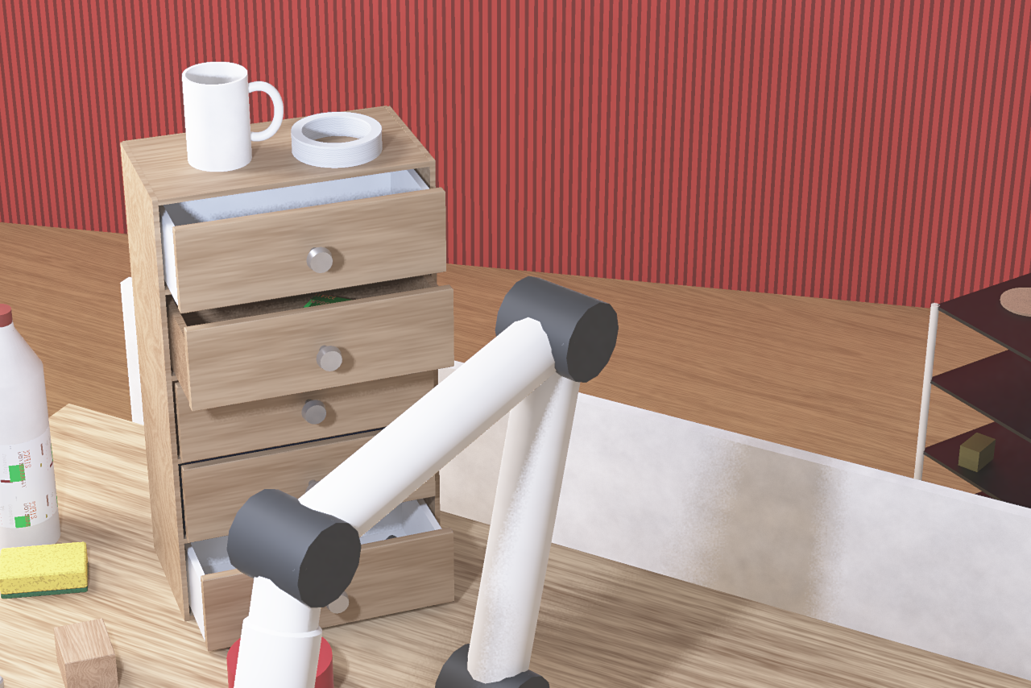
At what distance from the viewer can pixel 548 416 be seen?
225.5cm

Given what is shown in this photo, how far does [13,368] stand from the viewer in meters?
2.68

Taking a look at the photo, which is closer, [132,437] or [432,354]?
[432,354]

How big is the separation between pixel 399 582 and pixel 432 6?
2.56 metres

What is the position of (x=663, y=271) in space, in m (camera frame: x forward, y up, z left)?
(5.196, 0.162, -0.332)

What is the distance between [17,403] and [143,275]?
0.27 m

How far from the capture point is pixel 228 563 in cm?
275.8

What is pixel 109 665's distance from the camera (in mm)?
2536

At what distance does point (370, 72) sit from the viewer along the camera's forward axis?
511.0 cm

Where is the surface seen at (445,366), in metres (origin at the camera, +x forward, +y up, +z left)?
(2.533, -0.025, 0.077)

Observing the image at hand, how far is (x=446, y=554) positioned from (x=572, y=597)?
165 mm

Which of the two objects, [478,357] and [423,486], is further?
[423,486]

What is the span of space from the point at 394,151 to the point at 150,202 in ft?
0.91

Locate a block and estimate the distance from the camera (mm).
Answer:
[85, 655], 2530 mm

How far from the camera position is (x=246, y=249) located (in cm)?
241.0

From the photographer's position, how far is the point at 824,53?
488.2 centimetres

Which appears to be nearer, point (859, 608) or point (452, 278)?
point (859, 608)

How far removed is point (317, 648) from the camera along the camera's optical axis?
208.9cm
